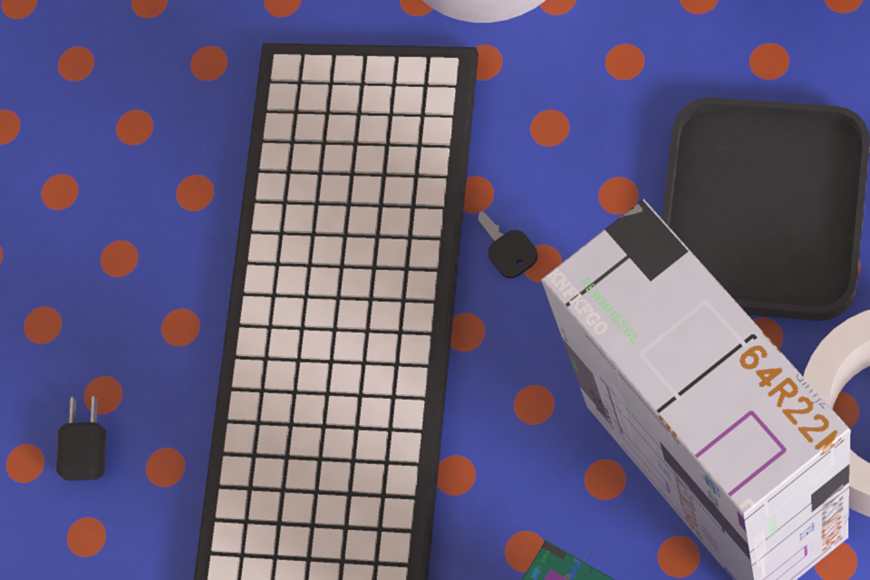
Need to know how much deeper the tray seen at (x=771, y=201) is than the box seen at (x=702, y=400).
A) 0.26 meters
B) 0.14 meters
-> A
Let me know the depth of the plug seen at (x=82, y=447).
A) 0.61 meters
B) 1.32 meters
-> B
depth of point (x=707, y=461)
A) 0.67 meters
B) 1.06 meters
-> B
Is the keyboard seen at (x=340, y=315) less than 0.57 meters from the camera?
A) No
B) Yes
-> A
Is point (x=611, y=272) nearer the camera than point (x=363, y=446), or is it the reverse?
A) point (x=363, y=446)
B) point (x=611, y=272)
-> B
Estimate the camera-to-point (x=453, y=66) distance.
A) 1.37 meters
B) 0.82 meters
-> A
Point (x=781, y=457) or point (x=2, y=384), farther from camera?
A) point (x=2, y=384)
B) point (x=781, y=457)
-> A
